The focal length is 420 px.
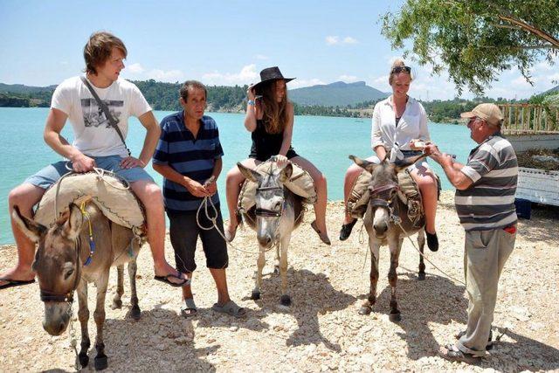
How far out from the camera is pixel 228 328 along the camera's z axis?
5.38 metres

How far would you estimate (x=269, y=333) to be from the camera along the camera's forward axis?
5273 millimetres

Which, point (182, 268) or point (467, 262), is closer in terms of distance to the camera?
point (467, 262)

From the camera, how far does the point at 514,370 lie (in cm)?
448

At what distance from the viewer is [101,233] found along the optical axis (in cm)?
421

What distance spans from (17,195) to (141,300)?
271 cm

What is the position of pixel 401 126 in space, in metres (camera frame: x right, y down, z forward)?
(1.71, -0.85, 5.84)

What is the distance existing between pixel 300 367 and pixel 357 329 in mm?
1097

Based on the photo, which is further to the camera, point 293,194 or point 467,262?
point 293,194

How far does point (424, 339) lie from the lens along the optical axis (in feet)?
16.9

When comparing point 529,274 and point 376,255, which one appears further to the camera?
point 529,274

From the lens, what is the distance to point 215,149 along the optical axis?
5367mm

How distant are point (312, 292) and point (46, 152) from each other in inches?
1301

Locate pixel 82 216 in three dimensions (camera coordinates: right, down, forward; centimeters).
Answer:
(-170, 26, 359)

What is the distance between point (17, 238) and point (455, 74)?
11.3m

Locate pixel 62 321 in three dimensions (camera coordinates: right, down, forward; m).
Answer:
(-1.75, 1.09, 3.36)

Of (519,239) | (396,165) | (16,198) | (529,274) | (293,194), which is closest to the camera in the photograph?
(16,198)

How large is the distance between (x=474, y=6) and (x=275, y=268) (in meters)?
7.92

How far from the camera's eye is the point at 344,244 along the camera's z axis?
28.7 ft

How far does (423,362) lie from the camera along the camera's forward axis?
4613 mm

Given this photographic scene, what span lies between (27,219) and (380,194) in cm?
361

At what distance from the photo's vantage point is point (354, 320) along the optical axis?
5.53 m

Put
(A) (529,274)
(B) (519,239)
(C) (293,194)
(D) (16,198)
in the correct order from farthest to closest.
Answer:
(B) (519,239) → (A) (529,274) → (C) (293,194) → (D) (16,198)
